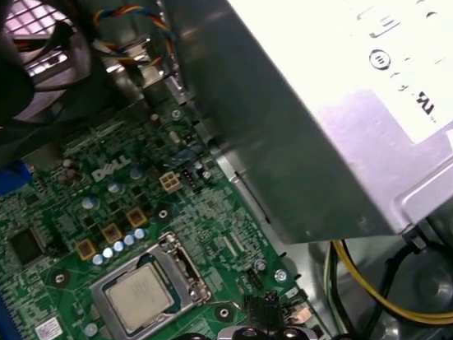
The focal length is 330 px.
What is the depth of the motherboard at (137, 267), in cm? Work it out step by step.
Real size ≈ 16.0 cm
Opposite edges: (19, 333), (247, 208)
Size in the image = √((247 − 19)² + (333 − 208)²) = 260 px
Depth = focal length × real size ÷ size in the image = 330 × 16.0 ÷ 260 = 20.3 cm
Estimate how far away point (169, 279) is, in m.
0.20
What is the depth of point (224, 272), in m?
0.21
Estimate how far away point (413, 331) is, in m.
0.22
